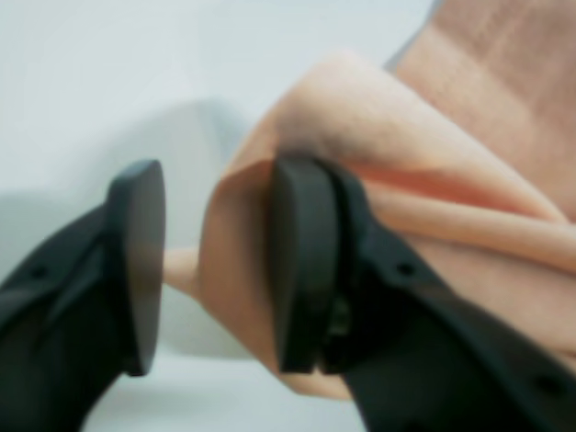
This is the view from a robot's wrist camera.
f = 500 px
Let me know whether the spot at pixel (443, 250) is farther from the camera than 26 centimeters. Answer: no
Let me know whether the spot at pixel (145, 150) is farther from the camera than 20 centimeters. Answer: no
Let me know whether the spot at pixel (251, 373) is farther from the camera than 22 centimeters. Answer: no
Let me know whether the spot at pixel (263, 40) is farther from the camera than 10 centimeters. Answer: yes
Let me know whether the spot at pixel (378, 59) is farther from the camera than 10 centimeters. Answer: yes
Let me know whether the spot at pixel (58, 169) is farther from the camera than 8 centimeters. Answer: yes
